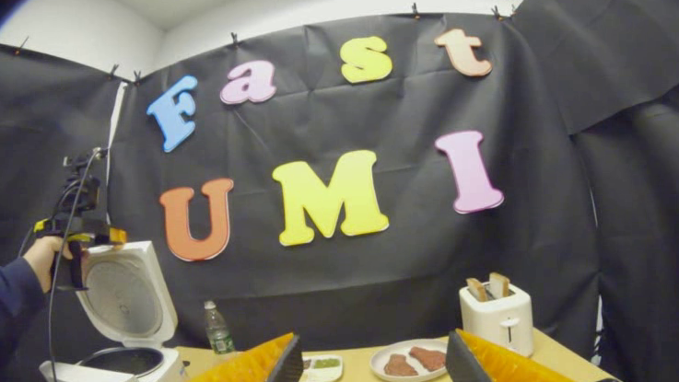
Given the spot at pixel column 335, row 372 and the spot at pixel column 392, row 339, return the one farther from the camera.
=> The spot at pixel column 392, row 339.
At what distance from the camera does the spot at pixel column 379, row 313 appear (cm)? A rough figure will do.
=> 83 cm.
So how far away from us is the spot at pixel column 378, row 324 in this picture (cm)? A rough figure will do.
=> 82 cm.
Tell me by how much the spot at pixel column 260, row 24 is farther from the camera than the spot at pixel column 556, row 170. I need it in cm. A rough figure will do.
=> 63 cm.
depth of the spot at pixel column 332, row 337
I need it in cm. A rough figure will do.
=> 83 cm.
